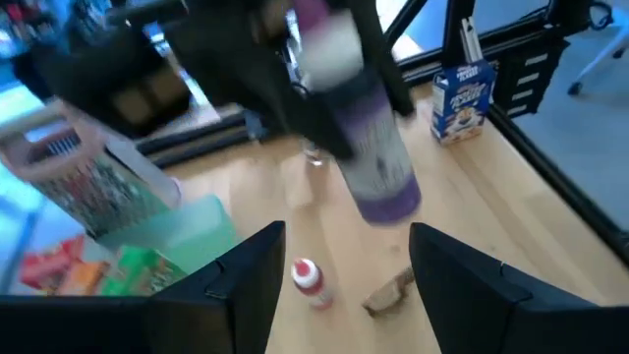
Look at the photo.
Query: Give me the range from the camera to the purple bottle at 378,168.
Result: 0.156 m
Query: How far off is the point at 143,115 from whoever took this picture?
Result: 0.144 m
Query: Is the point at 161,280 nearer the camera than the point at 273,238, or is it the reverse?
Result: the point at 273,238
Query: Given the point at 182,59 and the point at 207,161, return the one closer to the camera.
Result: the point at 182,59
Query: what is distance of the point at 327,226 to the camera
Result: 0.487 m
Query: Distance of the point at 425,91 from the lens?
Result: 0.623 m
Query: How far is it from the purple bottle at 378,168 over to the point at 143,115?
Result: 0.112 m
